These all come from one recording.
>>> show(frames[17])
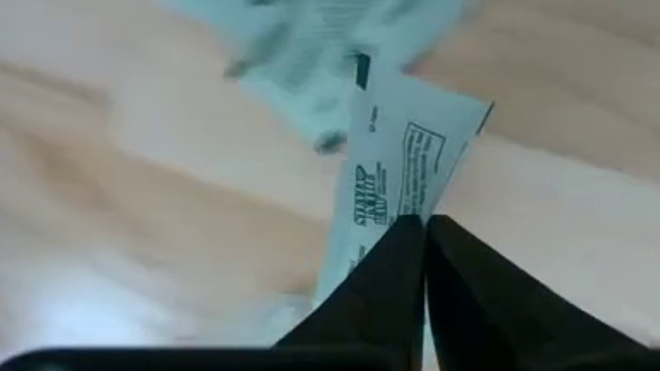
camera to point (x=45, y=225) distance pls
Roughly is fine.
around 22 cm
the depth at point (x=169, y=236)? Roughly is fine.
around 20 cm
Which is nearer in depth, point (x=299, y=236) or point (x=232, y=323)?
point (x=299, y=236)
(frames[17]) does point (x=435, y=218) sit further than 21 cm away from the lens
no
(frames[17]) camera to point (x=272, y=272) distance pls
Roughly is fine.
around 19 cm
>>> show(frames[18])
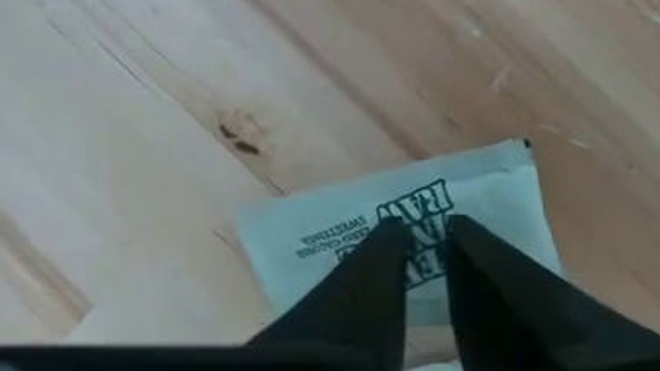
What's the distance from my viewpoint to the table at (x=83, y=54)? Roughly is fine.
around 13 cm
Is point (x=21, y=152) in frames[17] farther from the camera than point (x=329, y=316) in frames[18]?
yes
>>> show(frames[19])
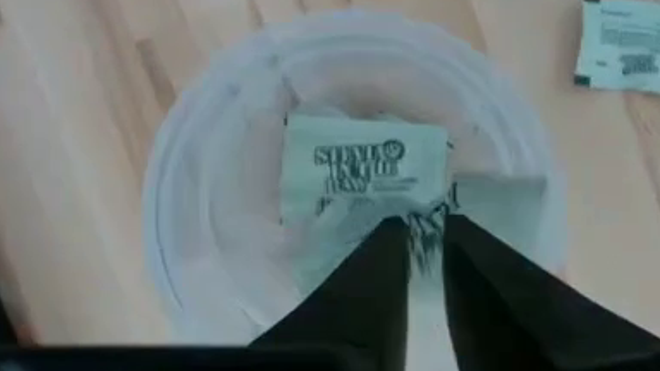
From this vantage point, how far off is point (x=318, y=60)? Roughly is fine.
around 13 cm
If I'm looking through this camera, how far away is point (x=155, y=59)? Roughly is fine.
around 23 cm
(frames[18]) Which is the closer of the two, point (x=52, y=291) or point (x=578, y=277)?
point (x=578, y=277)
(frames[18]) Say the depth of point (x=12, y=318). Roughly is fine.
around 14 cm
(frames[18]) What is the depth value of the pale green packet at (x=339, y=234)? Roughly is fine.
around 11 cm
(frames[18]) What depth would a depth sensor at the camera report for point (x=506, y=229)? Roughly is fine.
around 11 cm
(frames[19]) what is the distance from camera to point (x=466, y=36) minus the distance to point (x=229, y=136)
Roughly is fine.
around 8 cm
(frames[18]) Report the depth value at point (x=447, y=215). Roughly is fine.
around 11 cm
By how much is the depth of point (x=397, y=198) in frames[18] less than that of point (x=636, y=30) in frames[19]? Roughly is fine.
9 cm
